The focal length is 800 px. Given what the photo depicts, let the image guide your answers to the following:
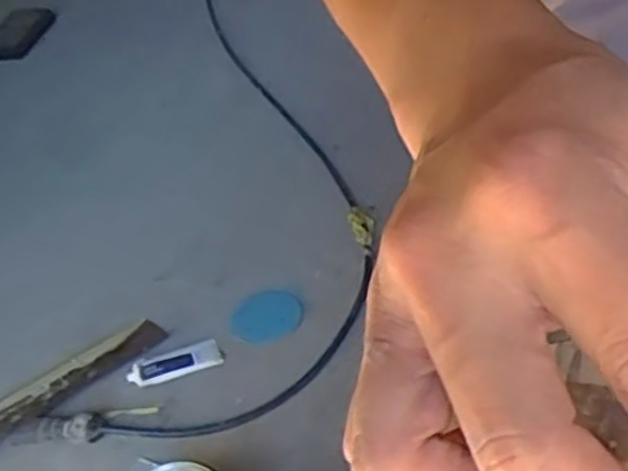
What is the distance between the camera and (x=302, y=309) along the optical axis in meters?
1.283

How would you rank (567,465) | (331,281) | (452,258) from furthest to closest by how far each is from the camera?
(331,281), (452,258), (567,465)

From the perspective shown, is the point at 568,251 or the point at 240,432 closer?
the point at 568,251

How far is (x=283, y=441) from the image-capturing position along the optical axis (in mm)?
1096

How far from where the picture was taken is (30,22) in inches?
88.90

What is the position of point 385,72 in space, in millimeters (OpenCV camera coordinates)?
(23, -53, 262)

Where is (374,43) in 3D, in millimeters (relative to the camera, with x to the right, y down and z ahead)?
(21, -65, 272)

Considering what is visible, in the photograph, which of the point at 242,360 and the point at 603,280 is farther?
the point at 242,360

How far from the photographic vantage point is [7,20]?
2.253 metres

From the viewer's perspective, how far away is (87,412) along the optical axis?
1.155 meters

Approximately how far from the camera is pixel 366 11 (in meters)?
0.279

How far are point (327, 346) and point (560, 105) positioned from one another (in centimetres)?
105.9

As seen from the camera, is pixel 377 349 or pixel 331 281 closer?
pixel 377 349

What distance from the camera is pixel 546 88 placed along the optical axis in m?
0.173

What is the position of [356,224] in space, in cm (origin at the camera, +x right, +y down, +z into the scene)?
(7.6, -1.9, 141.4)

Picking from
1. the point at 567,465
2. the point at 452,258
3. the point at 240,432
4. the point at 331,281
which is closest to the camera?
the point at 567,465

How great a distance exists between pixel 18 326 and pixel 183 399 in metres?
0.347

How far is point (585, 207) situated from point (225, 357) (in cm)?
112.1

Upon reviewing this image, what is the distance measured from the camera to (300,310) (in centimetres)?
128.1

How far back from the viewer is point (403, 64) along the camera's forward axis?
248 mm

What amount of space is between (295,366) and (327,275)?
0.210 metres

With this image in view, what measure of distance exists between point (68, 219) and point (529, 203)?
5.097ft

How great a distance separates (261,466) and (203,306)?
1.111 feet
